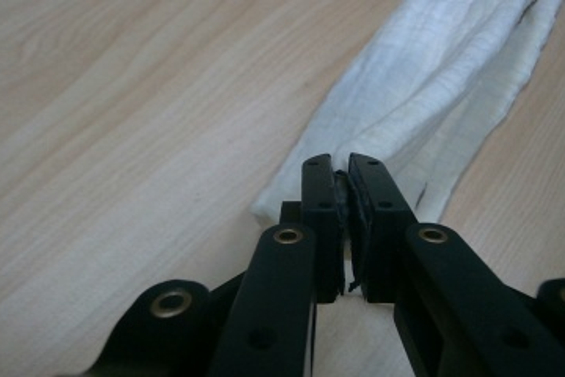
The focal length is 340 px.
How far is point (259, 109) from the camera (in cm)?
17.2
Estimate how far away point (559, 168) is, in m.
0.17
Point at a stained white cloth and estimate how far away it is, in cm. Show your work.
Pixel: (422, 95)
Endpoints: (349, 68), (474, 152)
Apparent span = √((474 − 349)² + (152 − 68)²) = 151 px
Actual span ≈ 7.9 cm
Depth = focal length × actual span ÷ apparent span = 340 × 7.9 ÷ 151 = 17.8 cm
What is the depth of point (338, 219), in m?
0.08
